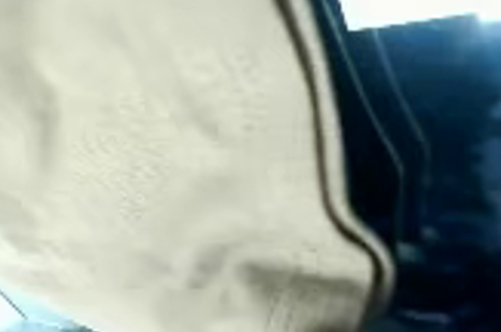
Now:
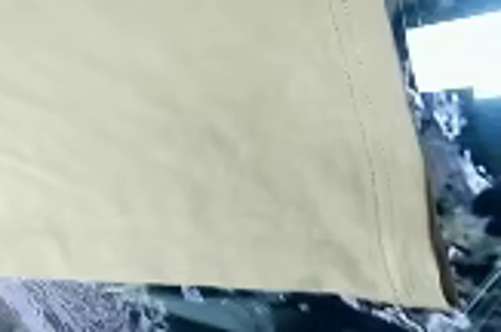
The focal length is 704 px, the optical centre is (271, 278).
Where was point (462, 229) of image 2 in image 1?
moved
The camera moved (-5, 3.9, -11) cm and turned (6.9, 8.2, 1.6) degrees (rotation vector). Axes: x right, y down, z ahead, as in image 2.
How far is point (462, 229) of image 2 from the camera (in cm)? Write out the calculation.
Same point in image 1: it moved, so can't triangulate
Depth by eye ≈ 25.8 cm
